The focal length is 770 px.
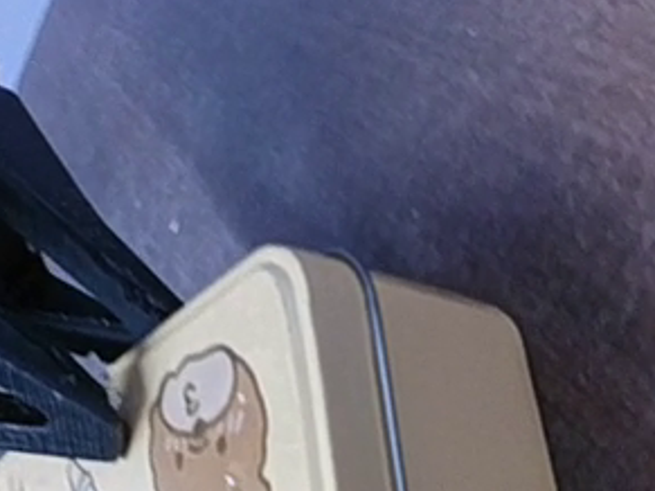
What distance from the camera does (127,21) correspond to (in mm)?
367

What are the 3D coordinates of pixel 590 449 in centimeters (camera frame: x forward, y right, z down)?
(12.2, 4.5, 3.5)

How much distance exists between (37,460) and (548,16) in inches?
6.36

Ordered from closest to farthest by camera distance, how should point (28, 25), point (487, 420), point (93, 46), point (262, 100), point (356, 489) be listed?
point (356, 489)
point (487, 420)
point (262, 100)
point (93, 46)
point (28, 25)

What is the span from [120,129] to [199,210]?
105 mm

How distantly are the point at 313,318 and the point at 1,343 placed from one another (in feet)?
0.21

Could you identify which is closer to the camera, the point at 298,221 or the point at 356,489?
the point at 356,489

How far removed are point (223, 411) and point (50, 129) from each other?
14.39 inches

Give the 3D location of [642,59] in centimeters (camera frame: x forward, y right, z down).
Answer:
(13.1, 5.8, -3.5)

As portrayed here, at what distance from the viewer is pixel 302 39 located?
227 mm

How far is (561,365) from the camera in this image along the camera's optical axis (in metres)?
0.13

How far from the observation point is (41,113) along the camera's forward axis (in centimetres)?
46.1

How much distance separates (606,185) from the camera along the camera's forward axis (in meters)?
0.13

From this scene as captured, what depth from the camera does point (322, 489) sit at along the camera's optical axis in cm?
9.6

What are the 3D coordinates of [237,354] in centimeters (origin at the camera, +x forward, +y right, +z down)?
(11.8, -1.4, 1.7)

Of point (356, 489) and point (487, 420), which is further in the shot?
point (487, 420)

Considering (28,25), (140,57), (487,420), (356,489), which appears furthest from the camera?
(28,25)

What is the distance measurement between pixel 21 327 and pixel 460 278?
8.8 centimetres

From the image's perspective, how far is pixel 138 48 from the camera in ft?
1.13

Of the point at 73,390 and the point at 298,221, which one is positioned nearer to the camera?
the point at 73,390

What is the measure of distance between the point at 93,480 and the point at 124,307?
38 millimetres

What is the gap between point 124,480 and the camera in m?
0.14

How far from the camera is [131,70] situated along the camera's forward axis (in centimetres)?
34.3
